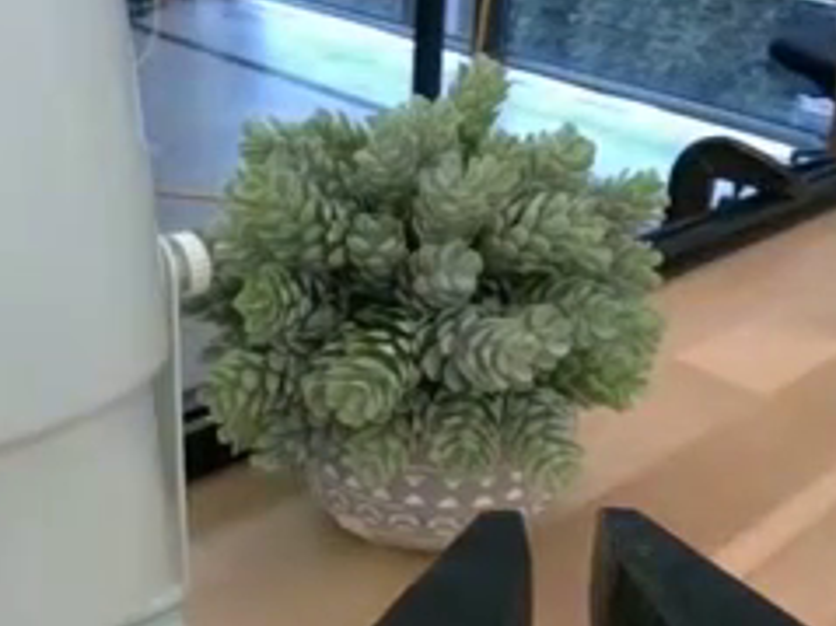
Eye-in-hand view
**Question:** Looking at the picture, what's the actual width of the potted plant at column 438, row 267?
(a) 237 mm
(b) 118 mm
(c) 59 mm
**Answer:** b

